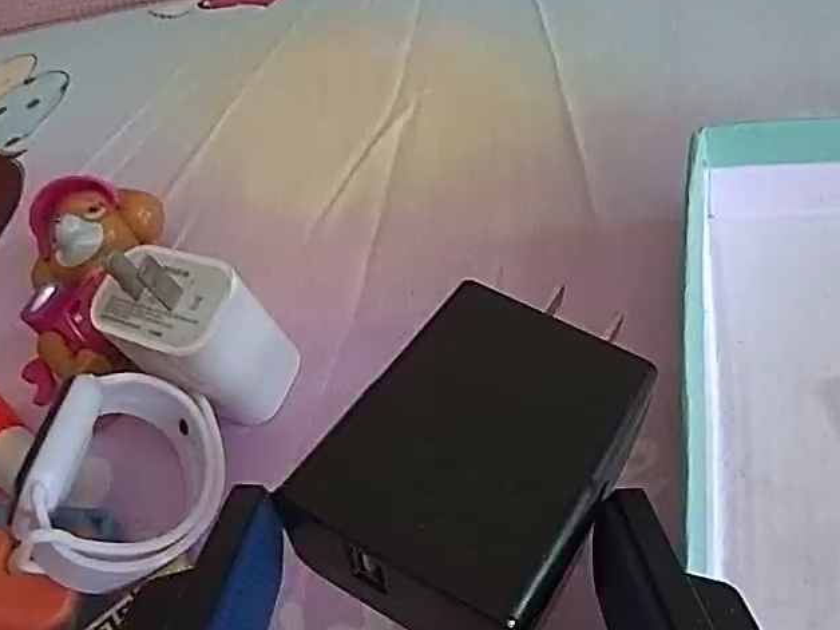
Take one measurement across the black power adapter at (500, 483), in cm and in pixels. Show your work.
Physical size ≈ 3.9 cm
Endpoints: (352, 406), (589, 529)
Size in the image = sqrt((589 - 352)^2 + (529 - 406)^2) = 267 px
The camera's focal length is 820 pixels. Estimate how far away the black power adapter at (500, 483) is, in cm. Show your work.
Depth = focal length * physical size / size in the image = 820 * 3.9 / 267 = 12.0 cm
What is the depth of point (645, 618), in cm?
8.8
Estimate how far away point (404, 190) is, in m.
0.256
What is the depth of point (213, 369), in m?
0.196
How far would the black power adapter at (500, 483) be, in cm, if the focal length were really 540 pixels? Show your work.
Depth = focal length * physical size / size in the image = 540 * 3.9 / 267 = 7.9 cm
